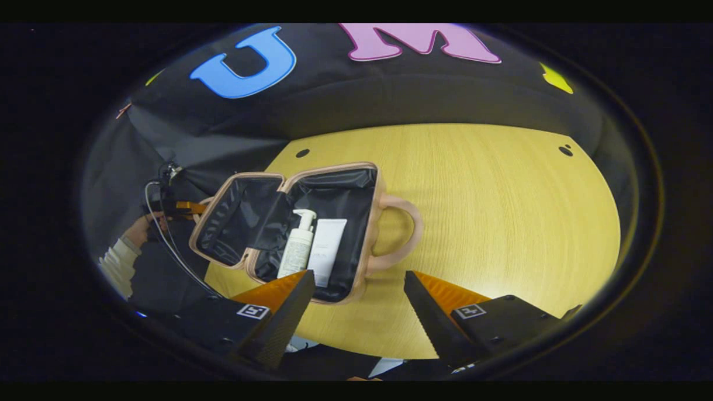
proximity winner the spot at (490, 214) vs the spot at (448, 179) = spot at (490, 214)
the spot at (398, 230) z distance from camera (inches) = 12
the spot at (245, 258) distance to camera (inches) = 12
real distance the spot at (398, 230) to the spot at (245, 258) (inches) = 13
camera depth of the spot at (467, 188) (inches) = 12
